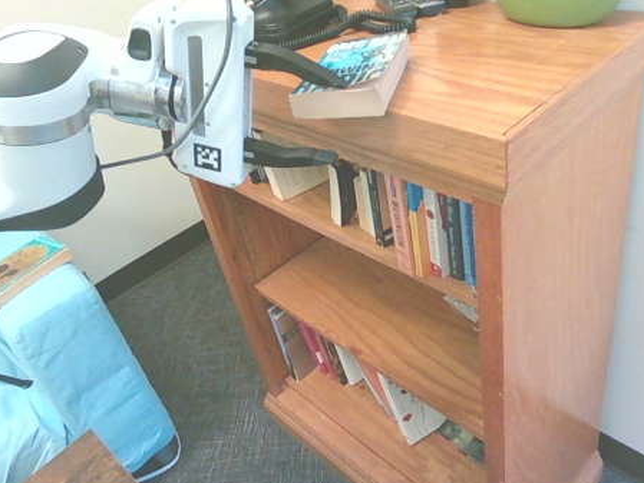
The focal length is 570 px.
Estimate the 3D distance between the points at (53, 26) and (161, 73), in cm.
12.3
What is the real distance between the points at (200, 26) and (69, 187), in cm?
19.5
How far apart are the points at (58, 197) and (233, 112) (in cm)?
18.1
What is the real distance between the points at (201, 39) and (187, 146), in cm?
12.7
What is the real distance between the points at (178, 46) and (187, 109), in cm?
6.9
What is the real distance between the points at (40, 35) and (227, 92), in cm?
17.1
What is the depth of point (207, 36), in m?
0.524
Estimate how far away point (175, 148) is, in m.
0.610
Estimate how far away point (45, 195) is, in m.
0.524
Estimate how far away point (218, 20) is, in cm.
51.2
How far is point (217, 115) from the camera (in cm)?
57.4
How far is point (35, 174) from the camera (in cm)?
50.9
